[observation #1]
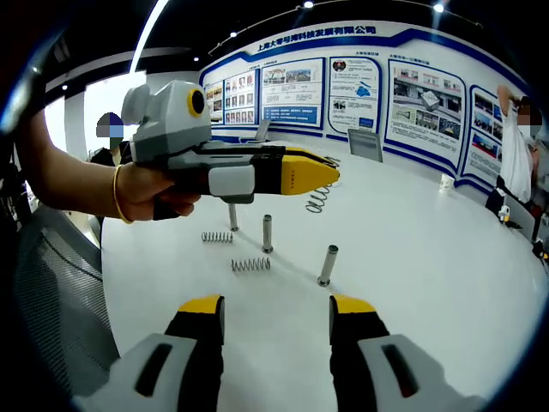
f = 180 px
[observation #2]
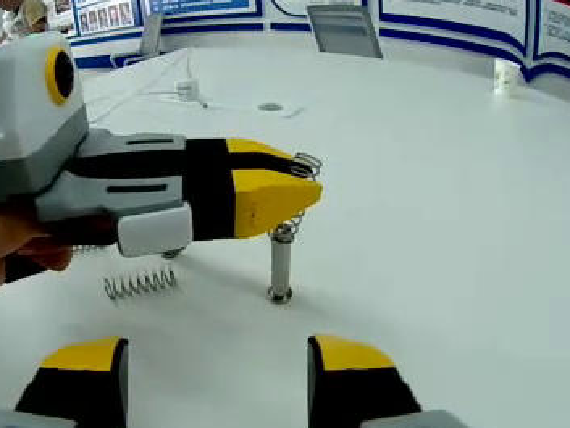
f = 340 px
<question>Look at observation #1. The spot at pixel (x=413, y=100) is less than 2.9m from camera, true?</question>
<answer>yes</answer>
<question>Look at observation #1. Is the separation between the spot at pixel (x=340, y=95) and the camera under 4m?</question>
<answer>yes</answer>
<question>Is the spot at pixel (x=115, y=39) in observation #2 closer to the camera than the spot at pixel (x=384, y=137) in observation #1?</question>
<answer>no</answer>
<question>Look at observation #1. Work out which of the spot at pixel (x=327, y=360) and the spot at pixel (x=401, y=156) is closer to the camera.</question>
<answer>the spot at pixel (x=327, y=360)</answer>
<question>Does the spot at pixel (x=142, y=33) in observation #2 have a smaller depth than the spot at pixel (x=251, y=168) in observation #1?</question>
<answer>no</answer>
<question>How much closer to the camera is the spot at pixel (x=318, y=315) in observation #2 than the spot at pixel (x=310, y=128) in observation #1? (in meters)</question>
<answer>2.1m</answer>
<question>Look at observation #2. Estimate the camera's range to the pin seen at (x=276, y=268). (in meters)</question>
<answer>approx. 0.2m</answer>
